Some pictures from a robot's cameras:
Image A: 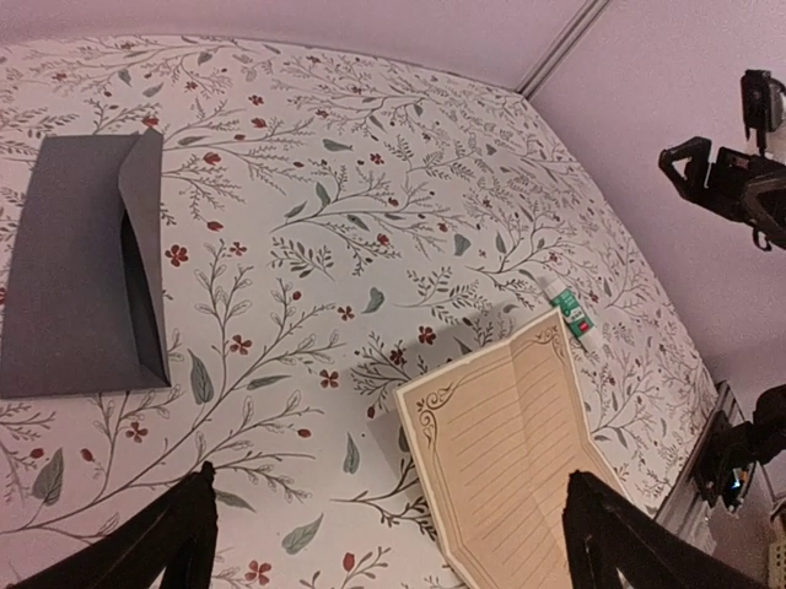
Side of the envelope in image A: left.
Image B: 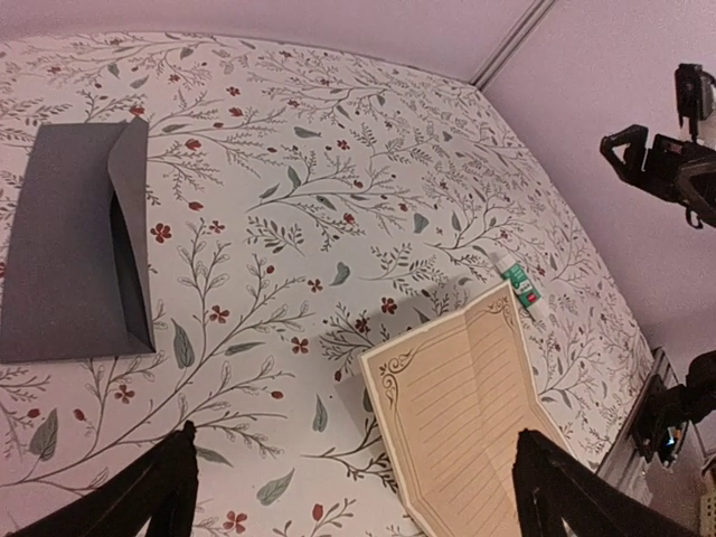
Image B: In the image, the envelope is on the left.
